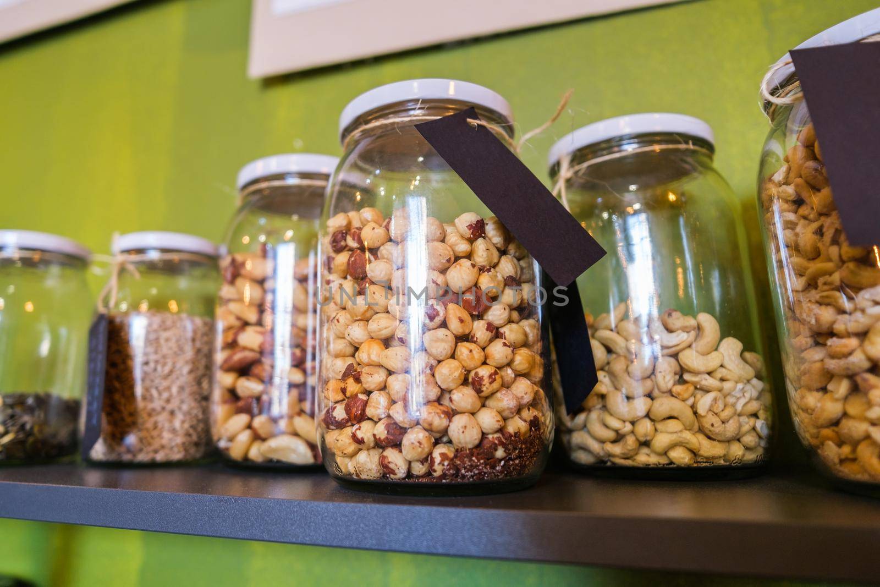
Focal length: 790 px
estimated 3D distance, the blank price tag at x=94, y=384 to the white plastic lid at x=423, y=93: 27.5 cm
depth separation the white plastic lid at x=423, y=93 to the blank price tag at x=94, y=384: 8.7 cm
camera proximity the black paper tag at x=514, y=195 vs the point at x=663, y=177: the black paper tag at x=514, y=195
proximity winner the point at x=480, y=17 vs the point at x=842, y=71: the point at x=842, y=71
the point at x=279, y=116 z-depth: 65.2 cm
